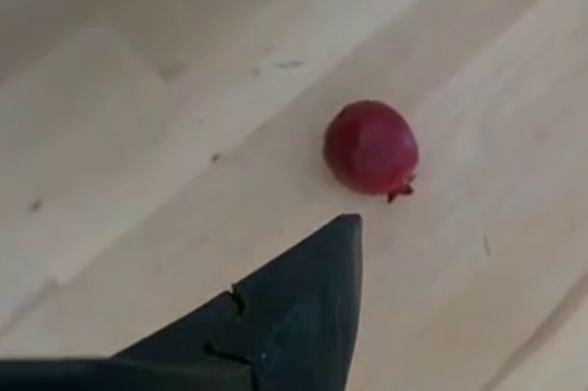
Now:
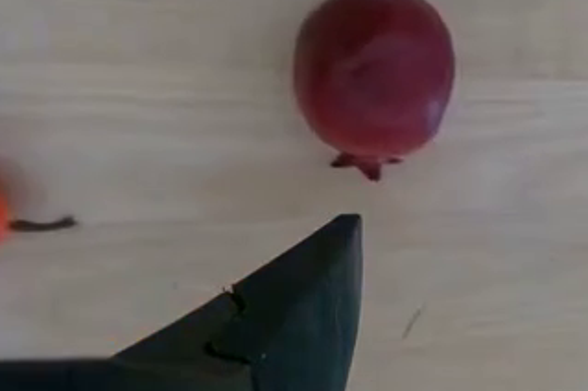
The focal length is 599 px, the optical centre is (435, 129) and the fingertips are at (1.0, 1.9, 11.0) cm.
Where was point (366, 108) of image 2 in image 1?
[379, 165]
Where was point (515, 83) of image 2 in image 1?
[436, 95]
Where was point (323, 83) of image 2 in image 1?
[354, 170]
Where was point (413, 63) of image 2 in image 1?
[383, 130]
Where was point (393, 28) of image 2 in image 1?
[363, 124]
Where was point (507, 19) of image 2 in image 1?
[407, 70]
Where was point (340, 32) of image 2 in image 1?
[343, 144]
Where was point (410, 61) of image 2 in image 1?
[381, 131]
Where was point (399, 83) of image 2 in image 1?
[383, 143]
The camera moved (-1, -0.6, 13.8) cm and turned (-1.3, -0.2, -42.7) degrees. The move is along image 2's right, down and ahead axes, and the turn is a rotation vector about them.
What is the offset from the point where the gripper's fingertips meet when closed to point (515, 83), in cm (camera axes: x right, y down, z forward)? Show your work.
Match in image 1: (436, 95)
Lens distortion: small
Without the rotation = (436, 95) rotated by (1.3, 0.2, 42.7) degrees = (466, 93)
Disparity in x = 466 - 515 = -49 px
Pixels from centre = 466 - 435 = 31 px
Depth = (focal length * move right - pixels from centre * move ahead) / disparity = (599 * (-1) - 31 * 13.8) / (-49) = (-599 - 427.8) / (-49) = -1026.8 / (-49) = 21.0 cm
Right of the camera = (x - centre x) * depth / focal length = (515 - 435) * 21.0 / 599 = 2.8 cm
Down from the camera = (y - centre y) * depth / focal length = (83 - 129) * 21.0 / 599 = -1.6 cm
Offset = (right, down, depth) - fingertips = (2.8, -1.6, 21.0) - (1.0, 1.9, 11.0) = (1.8, -3.5, 10.0) cm
Between the fingers? no
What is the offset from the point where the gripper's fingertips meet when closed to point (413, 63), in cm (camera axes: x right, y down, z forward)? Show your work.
Match in image 1: (383, 130)
Lens distortion: small, but there's too little parallax to triangulate reliably
Depth: about 15.5 cm
Right of the camera = (x - centre x) * depth / focal length = (413 - 435) * 15.5 / 599 = -0.6 cm
Down from the camera = (y - centre y) * depth / focal length = (63 - 129) * 15.5 / 599 = -1.7 cm
Offset = (right, down, depth) - fingertips = (-0.6, -1.7, 15.5) - (1.0, 1.9, 11.0) = (-1.6, -3.6, 4.5) cm
Between the fingers? no
